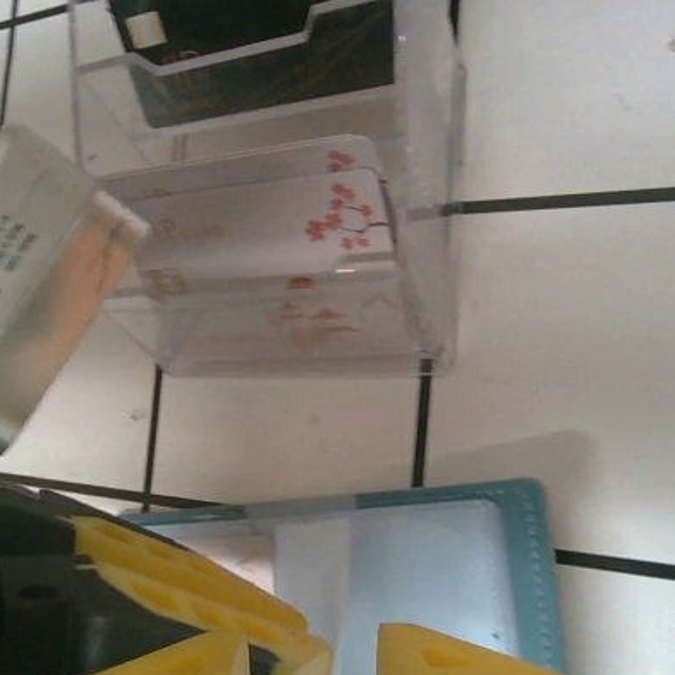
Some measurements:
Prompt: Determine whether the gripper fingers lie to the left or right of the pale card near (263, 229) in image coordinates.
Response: Right

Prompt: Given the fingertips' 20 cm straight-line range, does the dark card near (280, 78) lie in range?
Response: Yes

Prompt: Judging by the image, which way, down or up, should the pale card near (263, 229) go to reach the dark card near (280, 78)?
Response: Up

